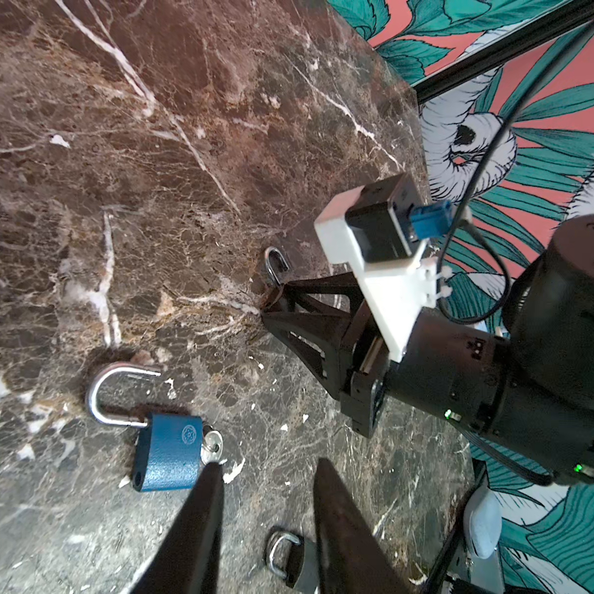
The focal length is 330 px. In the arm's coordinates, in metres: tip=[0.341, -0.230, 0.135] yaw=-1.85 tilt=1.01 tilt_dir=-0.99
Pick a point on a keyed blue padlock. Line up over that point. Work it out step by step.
Keyed blue padlock: at (168, 454)
Spot straight below the gripper: (95, 431)
Offset right in the image ~ 0.035 m
Offset up in the image ~ -0.014 m
Image right, in the arm's axes = (cos(yaw), sin(yaw)) = (cos(-1.85), sin(-1.85)) = (-0.276, -0.961)
Image up, in the arm's axes = (-sin(yaw), cos(yaw)) = (0.961, -0.276)
Move = offset right * image right + offset up * image up = 0.035 * (-0.276, -0.961) + (-0.014) * (0.961, -0.276) = (-0.023, -0.030) m
Goal = tip + move = (0.341, -0.230) + (-0.023, -0.030) = (0.318, -0.260) m
Length of the move = sqrt((-0.023)**2 + (-0.030)**2) = 0.038 m
Lined up already (within 0.02 m)? 0.038 >= 0.02, so no
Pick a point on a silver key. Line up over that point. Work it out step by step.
Silver key: at (212, 443)
Spot straight below the gripper: (95, 431)
Offset right in the image ~ 0.071 m
Offset up in the image ~ -0.014 m
Image right, in the arm's axes = (cos(yaw), sin(yaw)) = (cos(-1.85), sin(-1.85)) = (-0.276, -0.961)
Image up, in the arm's axes = (-sin(yaw), cos(yaw)) = (0.961, -0.276)
Move = offset right * image right + offset up * image up = 0.071 * (-0.276, -0.961) + (-0.014) * (0.961, -0.276) = (-0.033, -0.064) m
Goal = tip + move = (0.341, -0.230) + (-0.033, -0.064) = (0.308, -0.294) m
Length of the move = sqrt((-0.033)**2 + (-0.064)**2) = 0.072 m
Lined up already (within 0.02 m)? 0.072 >= 0.02, so no
